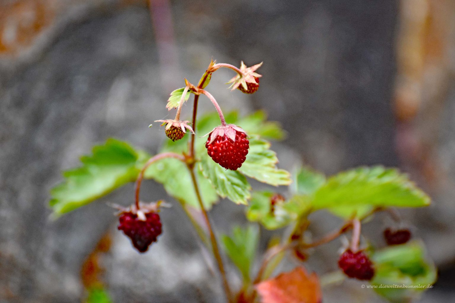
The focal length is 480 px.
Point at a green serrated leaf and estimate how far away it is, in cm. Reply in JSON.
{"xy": [368, 191], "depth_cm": 15.3}
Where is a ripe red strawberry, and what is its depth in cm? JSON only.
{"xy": [228, 146], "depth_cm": 12.0}
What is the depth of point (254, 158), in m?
0.140
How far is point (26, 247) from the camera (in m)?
0.199
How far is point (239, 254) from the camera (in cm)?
18.7
